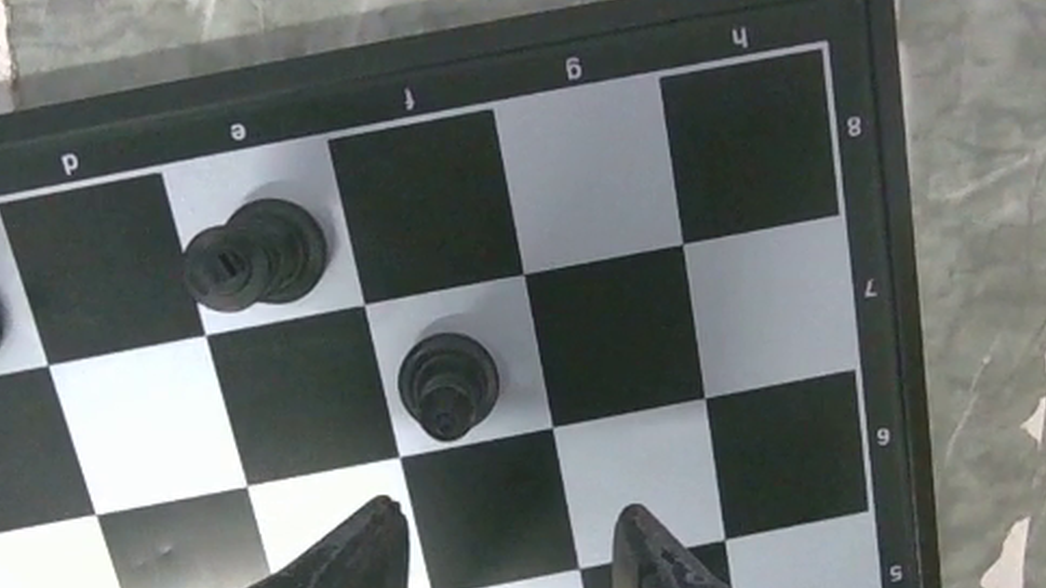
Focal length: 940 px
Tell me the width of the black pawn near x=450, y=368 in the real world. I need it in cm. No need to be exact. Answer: 2 centimeters.
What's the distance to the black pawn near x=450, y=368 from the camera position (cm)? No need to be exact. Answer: 18 centimeters.
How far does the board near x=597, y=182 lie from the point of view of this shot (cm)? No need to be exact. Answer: 18 centimeters.
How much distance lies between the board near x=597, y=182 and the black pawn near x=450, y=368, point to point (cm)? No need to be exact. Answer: 5 centimeters.
